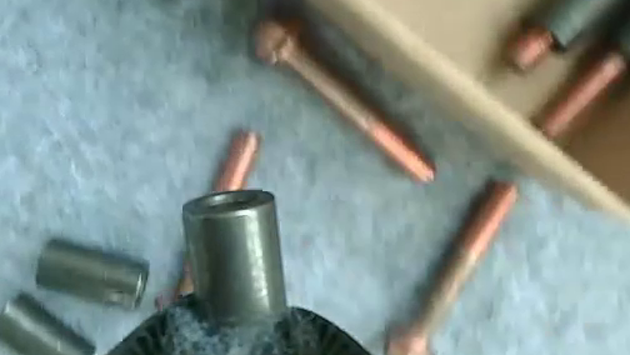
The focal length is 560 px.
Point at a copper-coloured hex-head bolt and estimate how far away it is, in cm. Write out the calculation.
Pixel: (278, 45)
Endpoints: (259, 26), (420, 151)
Size in the image = √((420 − 259)² + (151 − 26)²) = 204 px
Physical size ≈ 6.6 cm
Depth = focal length × physical size ÷ size in the image = 560 × 6.6 ÷ 204 = 18.1 cm
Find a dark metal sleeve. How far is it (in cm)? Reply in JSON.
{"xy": [25, 326], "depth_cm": 19.5}
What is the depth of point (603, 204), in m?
0.143
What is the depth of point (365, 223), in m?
0.199
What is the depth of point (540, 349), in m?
0.214
